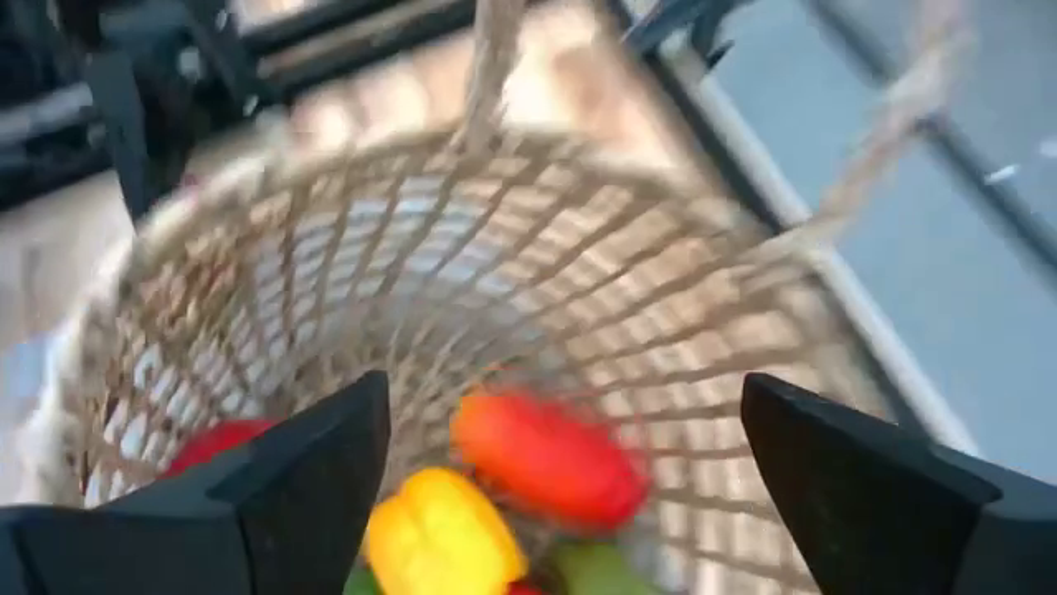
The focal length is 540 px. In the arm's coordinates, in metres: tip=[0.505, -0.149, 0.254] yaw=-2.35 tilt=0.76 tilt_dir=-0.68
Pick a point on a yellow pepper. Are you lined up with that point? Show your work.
Yellow pepper: at (441, 546)
Where the gripper would land if lowered vertically: (579, 475)
Gap right in the picture: about -0.069 m
Gap up in the picture: about -0.034 m
Picture right, in the arm's axes = (cos(yaw), sin(yaw)) = (cos(-2.35), sin(-2.35)) = (-0.703, -0.711)
Picture up, in the arm's axes = (-sin(yaw), cos(yaw)) = (0.711, -0.703)
Move = gap right * picture right + gap up * picture up = -0.069 * (-0.703, -0.711) + (-0.034) * (0.711, -0.703) = (0.024, 0.073) m
Goal = tip + move = (0.505, -0.149) + (0.024, 0.073) = (0.529, -0.076) m
Distance to move = sqrt(0.024^2 + 0.073^2) = 0.077 m
Lined up (within 0.02 m)? 0.077 >= 0.02, so no
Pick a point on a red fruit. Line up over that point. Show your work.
Red fruit: at (228, 428)
Where the gripper would land if lowered vertically: (579, 475)
Gap right in the picture: about -0.189 m
Gap up in the picture: about 0.024 m
Picture right, in the arm's axes = (cos(yaw), sin(yaw)) = (cos(-2.35), sin(-2.35)) = (-0.703, -0.711)
Picture up, in the arm's axes = (-sin(yaw), cos(yaw)) = (0.711, -0.703)
Move = gap right * picture right + gap up * picture up = -0.189 * (-0.703, -0.711) + 0.024 * (0.711, -0.703) = (0.150, 0.118) m
Goal = tip + move = (0.505, -0.149) + (0.150, 0.118) = (0.655, -0.031) m
Distance to move = sqrt(0.150^2 + 0.118^2) = 0.191 m
Already lined up (within 0.02 m)? 0.191 >= 0.02, so no
